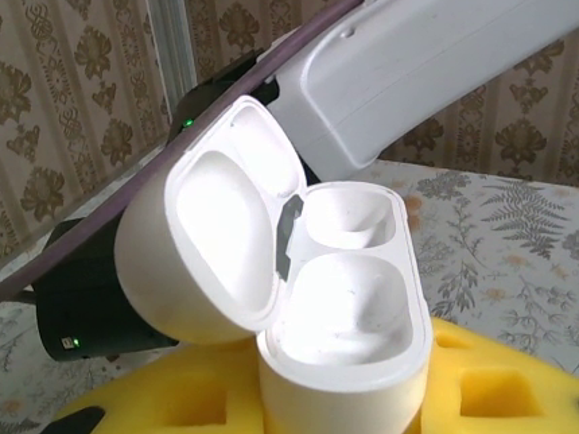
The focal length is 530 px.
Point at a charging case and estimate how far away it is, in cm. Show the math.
Pixel: (232, 252)
Opposite edges: (183, 155), (411, 420)
Span in pixels = √((411 - 183)² + (420 - 155)²) = 350 px
Physical span ≈ 4.2 cm
Distance from the camera = focal length · physical span / span in pixels = 530 · 4.2 / 350 = 6.4 cm
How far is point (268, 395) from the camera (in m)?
0.060
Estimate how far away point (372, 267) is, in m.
0.075
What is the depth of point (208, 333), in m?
0.062
